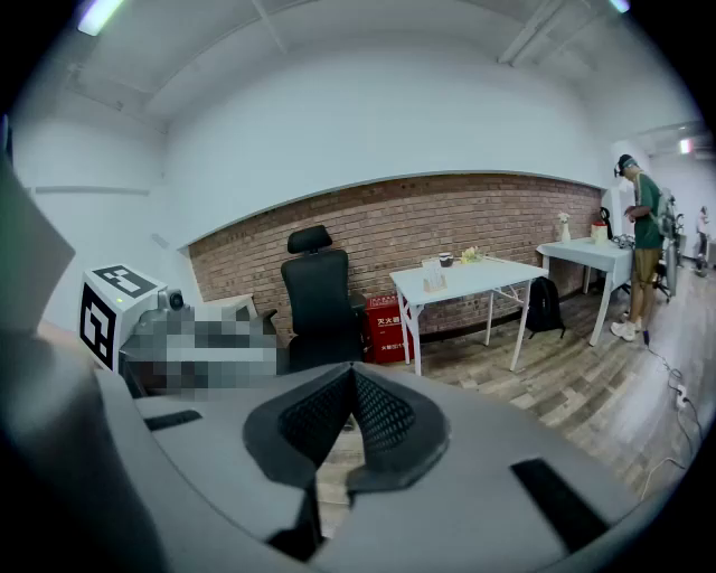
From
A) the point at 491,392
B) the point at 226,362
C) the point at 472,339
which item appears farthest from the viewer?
the point at 472,339

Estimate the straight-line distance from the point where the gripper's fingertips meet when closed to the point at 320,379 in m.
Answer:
0.026

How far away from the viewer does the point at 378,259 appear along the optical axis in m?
1.335

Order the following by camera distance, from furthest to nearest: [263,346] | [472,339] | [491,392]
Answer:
1. [472,339]
2. [491,392]
3. [263,346]

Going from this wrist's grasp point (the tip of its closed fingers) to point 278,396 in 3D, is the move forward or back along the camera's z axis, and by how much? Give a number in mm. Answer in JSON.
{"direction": "back", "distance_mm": 45}

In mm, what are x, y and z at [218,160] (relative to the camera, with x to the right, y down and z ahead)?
(-1237, -1093, 1067)

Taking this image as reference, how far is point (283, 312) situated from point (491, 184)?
220.0 centimetres

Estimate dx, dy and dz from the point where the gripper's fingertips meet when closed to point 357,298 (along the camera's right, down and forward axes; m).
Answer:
(0.011, 0.033, 0.805)

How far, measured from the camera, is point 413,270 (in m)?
1.179

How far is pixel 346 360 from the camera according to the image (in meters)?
0.812

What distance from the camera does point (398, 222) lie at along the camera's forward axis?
1256mm

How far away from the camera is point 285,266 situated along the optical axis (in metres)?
1.236

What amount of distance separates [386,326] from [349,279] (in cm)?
47.9

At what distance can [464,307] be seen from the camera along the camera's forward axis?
138.5 centimetres

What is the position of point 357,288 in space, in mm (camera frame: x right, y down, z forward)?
(7, 49, 1403)

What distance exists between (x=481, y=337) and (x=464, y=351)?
0.278 meters

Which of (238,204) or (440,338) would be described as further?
(440,338)

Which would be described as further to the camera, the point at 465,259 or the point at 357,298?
the point at 465,259

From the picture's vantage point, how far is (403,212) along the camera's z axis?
48.63 inches

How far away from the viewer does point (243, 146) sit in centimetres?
103.6

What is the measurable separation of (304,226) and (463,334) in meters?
1.730

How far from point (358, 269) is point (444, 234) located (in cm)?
75.5

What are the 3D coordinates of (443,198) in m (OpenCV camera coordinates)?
(0.690, -0.665, 1.181)

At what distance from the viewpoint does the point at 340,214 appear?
1274mm

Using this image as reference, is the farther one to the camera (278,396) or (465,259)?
(465,259)

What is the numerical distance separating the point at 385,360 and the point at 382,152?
5.288ft

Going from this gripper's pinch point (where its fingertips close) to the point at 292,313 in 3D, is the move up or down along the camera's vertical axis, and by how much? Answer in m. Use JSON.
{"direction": "down", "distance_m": 0.179}
